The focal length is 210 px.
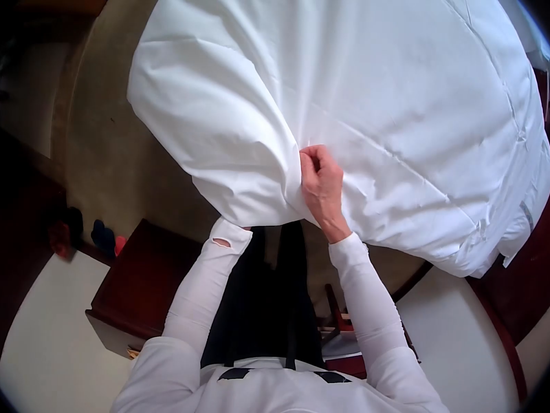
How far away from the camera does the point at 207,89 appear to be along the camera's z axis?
245mm

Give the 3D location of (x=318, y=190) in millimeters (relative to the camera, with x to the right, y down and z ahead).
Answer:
(62, -23, 299)

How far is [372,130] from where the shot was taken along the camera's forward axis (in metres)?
0.330

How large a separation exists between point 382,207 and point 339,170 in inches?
7.31

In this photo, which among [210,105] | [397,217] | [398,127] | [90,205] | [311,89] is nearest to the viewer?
[210,105]

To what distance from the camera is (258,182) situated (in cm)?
30.1

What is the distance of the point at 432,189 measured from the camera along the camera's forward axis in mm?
412

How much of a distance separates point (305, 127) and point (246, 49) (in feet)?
0.504

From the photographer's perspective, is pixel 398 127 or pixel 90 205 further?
pixel 90 205

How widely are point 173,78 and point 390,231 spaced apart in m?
0.540

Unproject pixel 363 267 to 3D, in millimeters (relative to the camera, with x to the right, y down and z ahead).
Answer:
(134, 90, 289)

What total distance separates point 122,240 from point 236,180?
119.2cm

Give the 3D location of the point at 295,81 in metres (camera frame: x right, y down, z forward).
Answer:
(0.032, -0.185, 0.276)

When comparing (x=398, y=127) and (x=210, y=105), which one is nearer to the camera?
(x=210, y=105)

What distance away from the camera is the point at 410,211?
0.432 meters

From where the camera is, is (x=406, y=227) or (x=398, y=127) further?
(x=406, y=227)

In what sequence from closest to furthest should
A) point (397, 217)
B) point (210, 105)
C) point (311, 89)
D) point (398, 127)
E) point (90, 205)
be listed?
point (210, 105), point (311, 89), point (398, 127), point (397, 217), point (90, 205)

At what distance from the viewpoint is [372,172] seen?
37.8cm

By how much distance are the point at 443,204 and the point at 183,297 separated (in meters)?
0.634

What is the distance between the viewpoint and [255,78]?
25.4 cm

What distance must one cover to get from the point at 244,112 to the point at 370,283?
0.988 ft

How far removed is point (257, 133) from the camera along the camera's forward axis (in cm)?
26.1

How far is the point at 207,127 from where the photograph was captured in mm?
262
